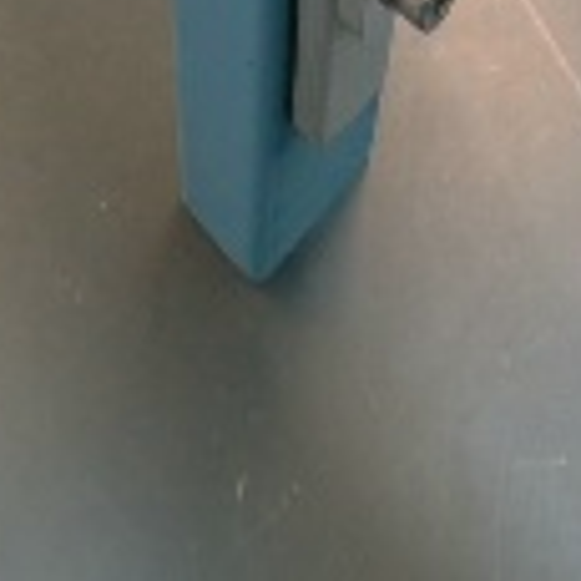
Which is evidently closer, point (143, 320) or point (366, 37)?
point (366, 37)

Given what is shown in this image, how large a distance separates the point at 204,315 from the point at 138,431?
0.023 m

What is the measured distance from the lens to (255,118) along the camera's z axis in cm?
14.7

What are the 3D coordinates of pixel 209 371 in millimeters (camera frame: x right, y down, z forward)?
(-17, 12, 163)

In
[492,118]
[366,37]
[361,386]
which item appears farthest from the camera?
[492,118]

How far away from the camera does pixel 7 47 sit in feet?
0.638

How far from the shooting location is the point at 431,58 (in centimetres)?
20.0

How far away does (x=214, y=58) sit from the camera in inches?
5.71

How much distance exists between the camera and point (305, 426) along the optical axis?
0.160 metres

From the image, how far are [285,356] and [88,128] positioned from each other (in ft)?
0.213

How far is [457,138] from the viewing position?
190 millimetres

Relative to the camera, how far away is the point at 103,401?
15.9 centimetres

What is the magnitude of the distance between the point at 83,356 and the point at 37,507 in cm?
2.5

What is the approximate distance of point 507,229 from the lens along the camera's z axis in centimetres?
18.1

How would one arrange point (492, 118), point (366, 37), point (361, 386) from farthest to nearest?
1. point (492, 118)
2. point (361, 386)
3. point (366, 37)

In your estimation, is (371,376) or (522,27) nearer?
(371,376)

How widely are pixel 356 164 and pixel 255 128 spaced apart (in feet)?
0.128

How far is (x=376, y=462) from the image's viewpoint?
0.158 m

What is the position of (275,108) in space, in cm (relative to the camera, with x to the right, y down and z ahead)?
(-0.3, -2.6, 14.6)

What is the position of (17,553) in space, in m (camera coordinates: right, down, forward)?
(-0.051, 0.037, 0.147)

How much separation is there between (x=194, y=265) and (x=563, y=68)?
0.101 metres

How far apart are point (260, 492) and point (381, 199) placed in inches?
2.32

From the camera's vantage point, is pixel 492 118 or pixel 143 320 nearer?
pixel 143 320
